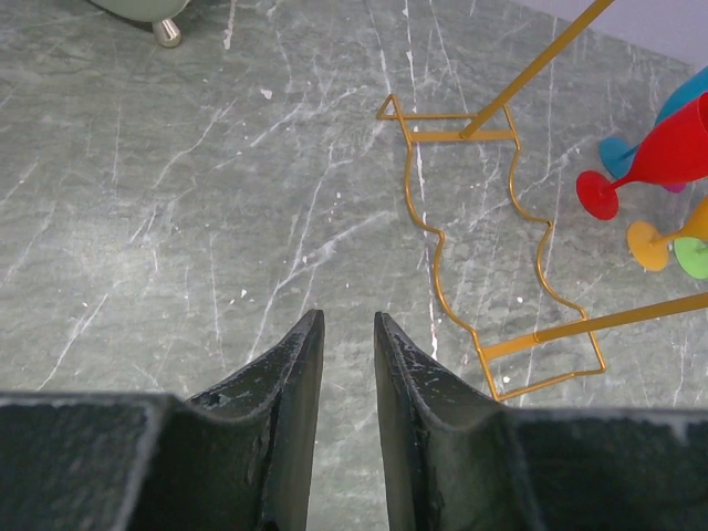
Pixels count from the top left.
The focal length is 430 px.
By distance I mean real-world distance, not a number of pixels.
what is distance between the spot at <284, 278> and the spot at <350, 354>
9.4 centimeters
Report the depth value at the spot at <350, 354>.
40.7 centimeters
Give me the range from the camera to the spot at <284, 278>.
40.8 centimeters
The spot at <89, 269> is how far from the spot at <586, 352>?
52.5 centimeters
